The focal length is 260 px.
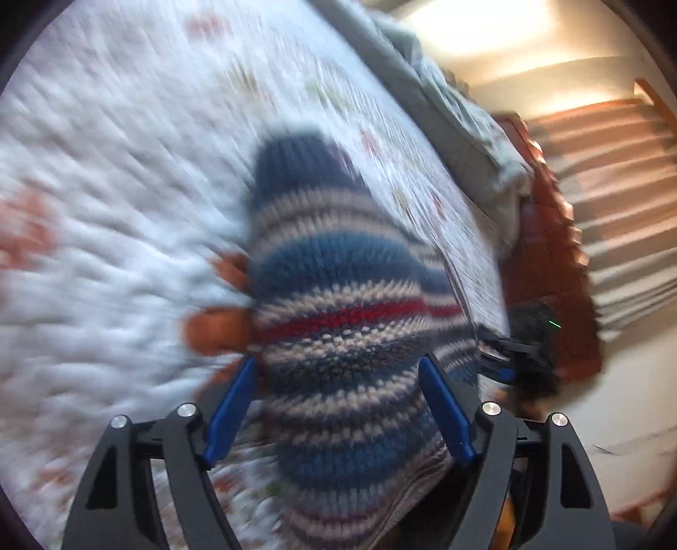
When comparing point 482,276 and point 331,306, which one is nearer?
point 331,306

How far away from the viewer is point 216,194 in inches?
4.95

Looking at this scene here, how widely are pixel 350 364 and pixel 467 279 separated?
57.2cm

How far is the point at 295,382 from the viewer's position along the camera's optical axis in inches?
4.09

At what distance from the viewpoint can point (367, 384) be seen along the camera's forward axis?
105 millimetres

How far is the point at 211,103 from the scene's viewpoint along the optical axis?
0.13 metres

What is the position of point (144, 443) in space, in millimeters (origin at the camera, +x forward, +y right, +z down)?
(51, -58, 47)

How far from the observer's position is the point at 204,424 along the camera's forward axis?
0.06 m

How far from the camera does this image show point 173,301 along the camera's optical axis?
0.313 ft

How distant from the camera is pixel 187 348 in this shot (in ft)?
0.31

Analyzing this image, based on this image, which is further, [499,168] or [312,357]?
[499,168]

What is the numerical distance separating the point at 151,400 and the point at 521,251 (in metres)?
1.56

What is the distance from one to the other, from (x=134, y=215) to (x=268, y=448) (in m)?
0.13

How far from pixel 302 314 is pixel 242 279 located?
0.04 metres

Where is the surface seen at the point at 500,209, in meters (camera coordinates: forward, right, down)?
(1.001, 0.754, -0.365)

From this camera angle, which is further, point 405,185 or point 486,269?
point 486,269

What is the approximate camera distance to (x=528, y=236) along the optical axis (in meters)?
1.16
